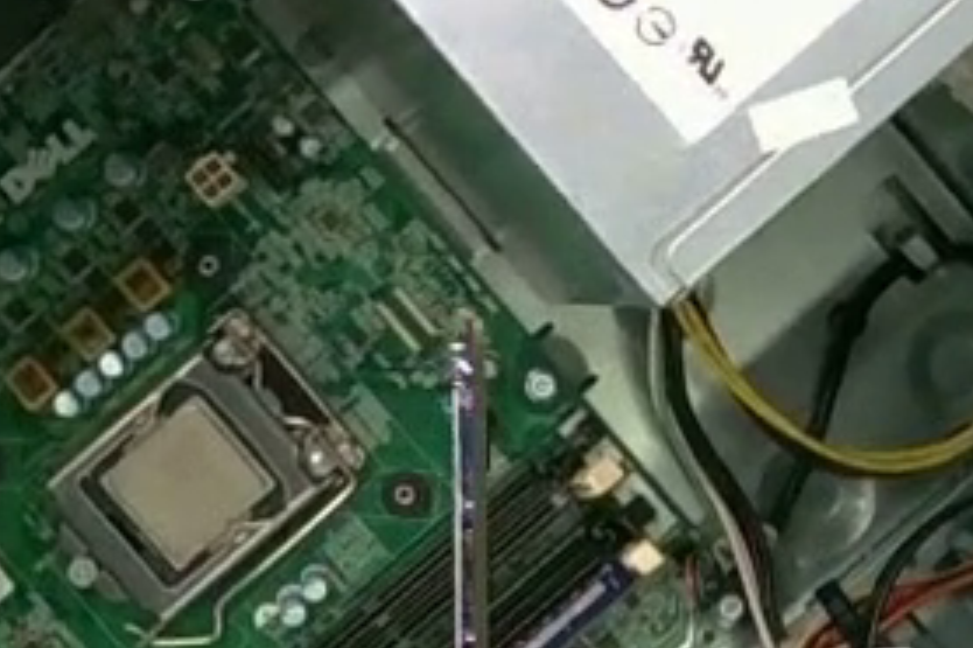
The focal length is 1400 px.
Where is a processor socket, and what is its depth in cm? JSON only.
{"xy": [232, 457], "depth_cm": 33.8}
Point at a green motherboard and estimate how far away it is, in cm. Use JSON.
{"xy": [61, 460], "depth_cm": 34.1}
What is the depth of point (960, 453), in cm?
30.6
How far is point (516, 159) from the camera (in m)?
0.22
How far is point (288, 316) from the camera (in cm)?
34.5
